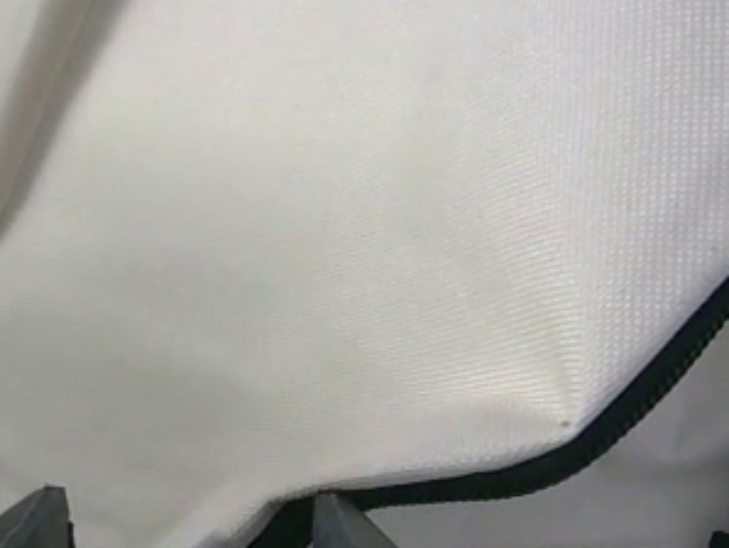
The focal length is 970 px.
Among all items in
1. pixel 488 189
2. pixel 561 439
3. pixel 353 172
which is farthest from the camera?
pixel 353 172

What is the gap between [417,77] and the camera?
18.3 centimetres

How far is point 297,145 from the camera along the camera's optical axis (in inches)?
7.86

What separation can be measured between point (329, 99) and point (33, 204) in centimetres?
9.6

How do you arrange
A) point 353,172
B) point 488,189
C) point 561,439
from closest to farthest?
point 561,439, point 488,189, point 353,172

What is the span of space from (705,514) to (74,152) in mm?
168

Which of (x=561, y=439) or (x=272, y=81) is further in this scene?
(x=272, y=81)

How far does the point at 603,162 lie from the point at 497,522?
0.072 m

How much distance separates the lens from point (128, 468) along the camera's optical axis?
230 millimetres

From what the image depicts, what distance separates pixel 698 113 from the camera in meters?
0.148

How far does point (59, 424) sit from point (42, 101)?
8.4 cm

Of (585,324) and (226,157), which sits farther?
(226,157)

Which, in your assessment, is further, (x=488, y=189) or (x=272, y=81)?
(x=272, y=81)

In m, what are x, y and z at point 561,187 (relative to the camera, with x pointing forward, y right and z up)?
(0.156, 0.030, 0.013)

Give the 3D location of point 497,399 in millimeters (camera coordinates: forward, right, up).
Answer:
(150, 20, -19)

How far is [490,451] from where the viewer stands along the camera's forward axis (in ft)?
0.473

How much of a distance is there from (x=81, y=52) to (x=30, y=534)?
159 mm

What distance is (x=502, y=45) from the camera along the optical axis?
171 mm

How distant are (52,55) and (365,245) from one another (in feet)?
0.363

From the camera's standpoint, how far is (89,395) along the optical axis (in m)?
0.236

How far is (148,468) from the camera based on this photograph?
22.6 cm

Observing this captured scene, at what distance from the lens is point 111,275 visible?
9.08 inches

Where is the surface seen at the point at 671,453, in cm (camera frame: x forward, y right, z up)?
(19.0, 5.8, -3.5)
